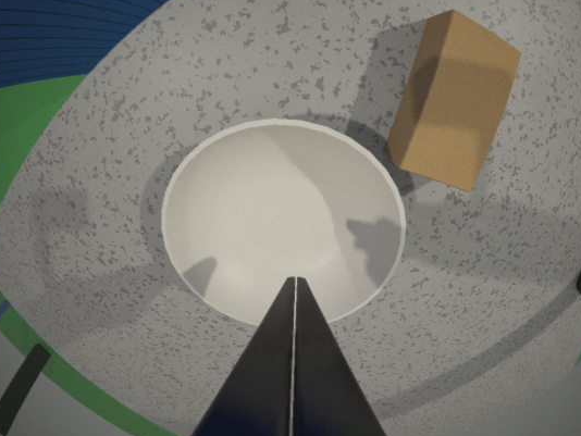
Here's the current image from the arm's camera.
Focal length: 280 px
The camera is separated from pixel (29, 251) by two hundred forty-four millimetres.
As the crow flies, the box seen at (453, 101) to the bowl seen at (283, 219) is one hundred thirty-four millimetres.
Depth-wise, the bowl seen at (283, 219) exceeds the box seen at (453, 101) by seventy-five millimetres.
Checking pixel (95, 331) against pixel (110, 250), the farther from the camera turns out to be pixel (95, 331).
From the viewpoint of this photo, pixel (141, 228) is two hundred fifteen millimetres away.
